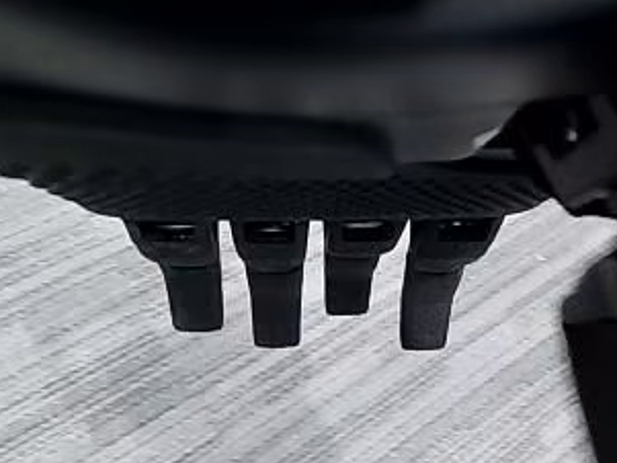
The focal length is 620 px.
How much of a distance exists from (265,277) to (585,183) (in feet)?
0.357

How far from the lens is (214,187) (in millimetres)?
88

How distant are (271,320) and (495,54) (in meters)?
0.140

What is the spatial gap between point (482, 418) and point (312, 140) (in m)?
0.679

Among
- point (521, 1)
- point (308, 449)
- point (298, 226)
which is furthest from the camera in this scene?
point (308, 449)

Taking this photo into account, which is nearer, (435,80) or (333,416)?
(435,80)

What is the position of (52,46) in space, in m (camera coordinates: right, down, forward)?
(-0.023, -0.016, 0.058)

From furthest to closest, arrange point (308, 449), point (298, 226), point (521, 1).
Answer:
point (308, 449) → point (298, 226) → point (521, 1)

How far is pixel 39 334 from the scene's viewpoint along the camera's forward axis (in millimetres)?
600

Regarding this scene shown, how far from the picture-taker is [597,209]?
0.242 ft

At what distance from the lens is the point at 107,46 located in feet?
0.187

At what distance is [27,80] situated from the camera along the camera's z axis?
61 mm

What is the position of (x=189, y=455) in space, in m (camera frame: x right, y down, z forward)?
(-0.115, 0.217, 0.589)

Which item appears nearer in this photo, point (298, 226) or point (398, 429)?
point (298, 226)

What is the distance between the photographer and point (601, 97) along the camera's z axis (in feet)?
0.204

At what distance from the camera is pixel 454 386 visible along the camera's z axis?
0.681 metres

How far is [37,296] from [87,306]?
0.152 feet

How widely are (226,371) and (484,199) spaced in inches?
22.18

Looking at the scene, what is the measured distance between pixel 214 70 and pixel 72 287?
0.612 m

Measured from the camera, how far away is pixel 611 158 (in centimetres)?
6.8

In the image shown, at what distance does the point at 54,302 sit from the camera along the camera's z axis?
615 millimetres

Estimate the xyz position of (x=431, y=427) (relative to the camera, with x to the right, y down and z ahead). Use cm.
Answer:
(13.4, 21.4, 65.7)

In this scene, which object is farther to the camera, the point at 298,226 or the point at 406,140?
the point at 298,226
